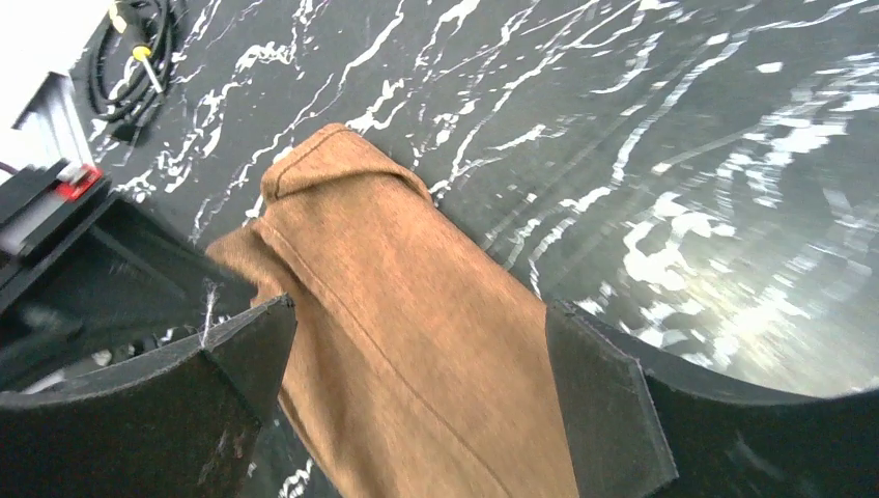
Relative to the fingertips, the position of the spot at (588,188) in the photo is higher.
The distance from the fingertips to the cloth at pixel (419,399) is 4.1 in.
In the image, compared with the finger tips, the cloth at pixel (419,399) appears lower.
